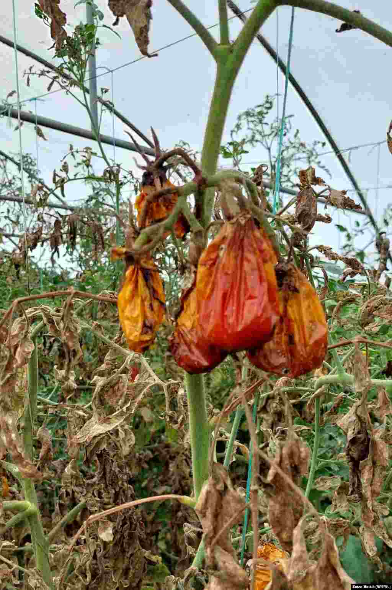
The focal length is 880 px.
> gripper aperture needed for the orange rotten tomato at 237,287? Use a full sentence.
The orange rotten tomato at 237,287 has a width of 1.9 in.
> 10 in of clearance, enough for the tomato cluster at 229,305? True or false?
True
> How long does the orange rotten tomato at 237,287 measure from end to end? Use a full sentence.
The real-world length of the orange rotten tomato at 237,287 comes to approximately 3.3 in.
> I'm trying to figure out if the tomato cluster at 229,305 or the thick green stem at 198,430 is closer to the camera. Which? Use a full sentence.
Between the thick green stem at 198,430 and the tomato cluster at 229,305, the nearer to the camera turns out to be the tomato cluster.
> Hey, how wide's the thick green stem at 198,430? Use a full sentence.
The breadth of the thick green stem at 198,430 is about 0.5 in.
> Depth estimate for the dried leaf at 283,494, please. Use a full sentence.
Along the camera's viewing axis, the dried leaf at 283,494 is 21.3 in out.
